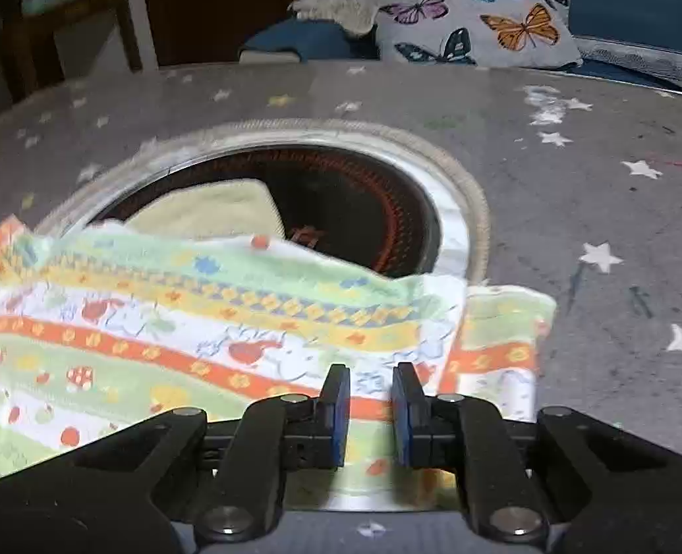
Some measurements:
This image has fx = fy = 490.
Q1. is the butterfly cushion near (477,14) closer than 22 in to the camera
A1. No.

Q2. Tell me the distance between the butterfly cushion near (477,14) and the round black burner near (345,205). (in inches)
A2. 50.4 in.

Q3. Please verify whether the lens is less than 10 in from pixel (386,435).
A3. Yes.

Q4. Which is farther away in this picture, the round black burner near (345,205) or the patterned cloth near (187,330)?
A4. The round black burner.

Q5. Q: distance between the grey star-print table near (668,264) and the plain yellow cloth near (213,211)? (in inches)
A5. 9.9 in.

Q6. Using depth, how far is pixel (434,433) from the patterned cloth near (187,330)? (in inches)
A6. 5.1 in.

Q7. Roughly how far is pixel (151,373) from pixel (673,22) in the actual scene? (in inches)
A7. 73.5 in.

